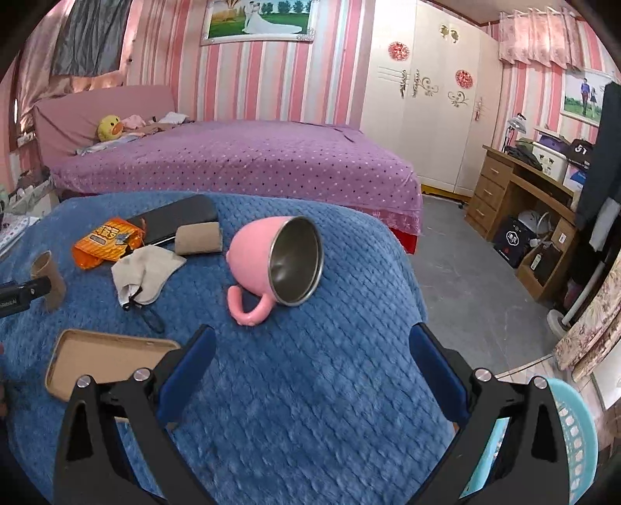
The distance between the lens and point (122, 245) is 226 mm.
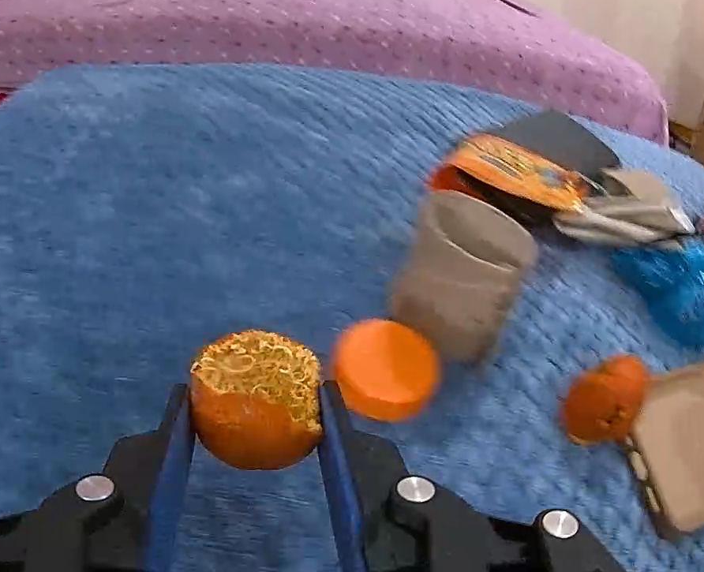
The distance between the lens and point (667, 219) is 223 mm.
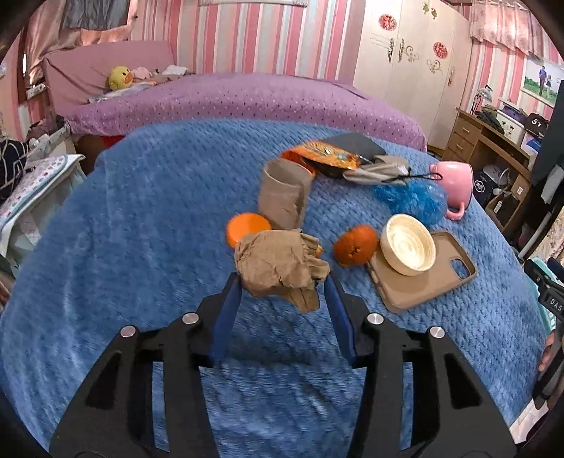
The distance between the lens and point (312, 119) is 864 mm.
